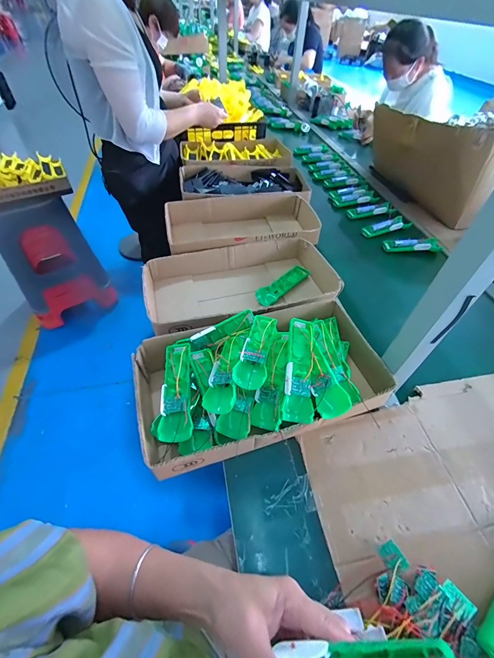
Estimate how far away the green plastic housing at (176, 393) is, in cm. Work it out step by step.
Edges: (174, 344), (174, 443)
True size ≈ 16.2 cm
Size in the image = 443 - 344 = 99 px
Focal length ≈ 290 px
Depth = focal length · true size / size in the image = 290 · 16.2 / 99 = 47.5 cm
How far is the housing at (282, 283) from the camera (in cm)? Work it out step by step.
Edges: (258, 302), (307, 270)
True size ≈ 14.7 cm
Size in the image = √((307 - 258)² + (302 - 270)²) = 59 px
Depth = focal length · true size / size in the image = 290 · 14.7 / 59 = 72.3 cm
